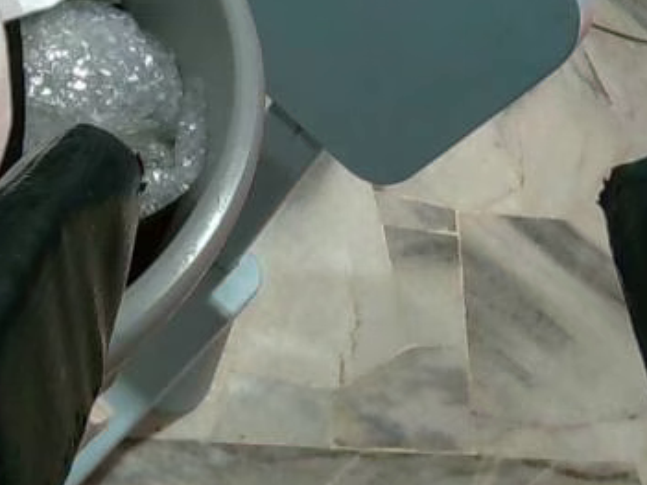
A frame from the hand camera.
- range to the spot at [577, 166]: 131.8 cm
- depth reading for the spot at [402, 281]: 107.0 cm
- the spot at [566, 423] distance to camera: 107.4 cm
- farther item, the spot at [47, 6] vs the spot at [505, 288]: The spot at [505, 288]
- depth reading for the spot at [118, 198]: 8.9 cm
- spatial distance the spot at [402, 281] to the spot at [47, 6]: 82.6 cm
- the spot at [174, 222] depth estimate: 28.6 cm
